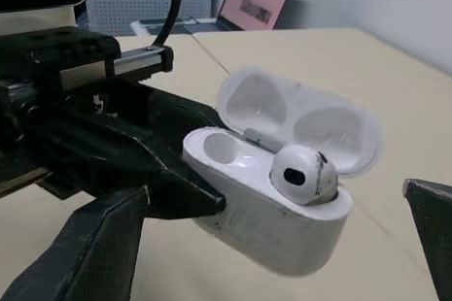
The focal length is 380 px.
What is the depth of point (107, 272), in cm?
7.3
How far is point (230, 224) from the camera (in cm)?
10.5
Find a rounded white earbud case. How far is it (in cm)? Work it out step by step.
Location: (270, 113)
Edges: (233, 247), (309, 87)
Size in the image = sqrt((309 - 233)**2 + (247 - 87)**2) = 177 px
Physical size ~ 5.0 cm
Depth = focal length * physical size / size in the image = 380 * 5.0 / 177 = 10.7 cm
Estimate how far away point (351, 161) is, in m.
0.100
